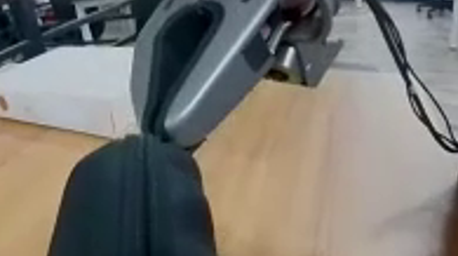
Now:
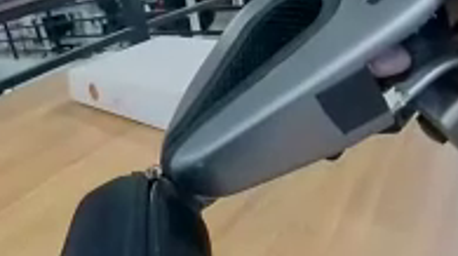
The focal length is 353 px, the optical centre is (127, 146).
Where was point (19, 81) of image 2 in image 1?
out of view
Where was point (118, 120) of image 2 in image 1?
[30, 127]
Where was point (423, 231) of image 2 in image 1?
[307, 181]
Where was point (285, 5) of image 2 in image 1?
[180, 10]
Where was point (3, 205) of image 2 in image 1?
out of view
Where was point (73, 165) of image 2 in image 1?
out of view
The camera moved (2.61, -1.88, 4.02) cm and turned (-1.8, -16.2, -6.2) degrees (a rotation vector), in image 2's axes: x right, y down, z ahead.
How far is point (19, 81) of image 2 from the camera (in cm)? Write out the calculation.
In image 1: out of view, so can't triangulate
Depth ≈ 97.6 cm
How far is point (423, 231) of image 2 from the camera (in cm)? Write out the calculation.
In image 1: (307, 181)
Lens distortion: too large to triangulate
Depth ≈ 23.6 cm
